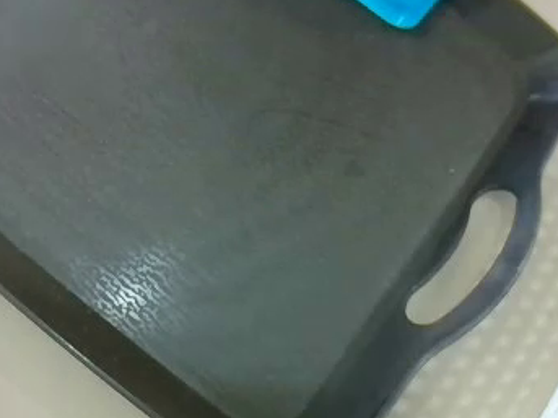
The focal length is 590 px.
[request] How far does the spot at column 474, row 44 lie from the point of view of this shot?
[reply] The depth is 32 centimetres.
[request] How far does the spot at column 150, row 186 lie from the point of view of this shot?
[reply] The depth is 27 centimetres.
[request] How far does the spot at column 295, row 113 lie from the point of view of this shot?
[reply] The depth is 29 centimetres.
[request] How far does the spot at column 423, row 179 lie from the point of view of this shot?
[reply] The depth is 29 centimetres.
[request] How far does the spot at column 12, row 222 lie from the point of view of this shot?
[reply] The depth is 25 centimetres.
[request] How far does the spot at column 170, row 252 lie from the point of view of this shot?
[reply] The depth is 26 centimetres.
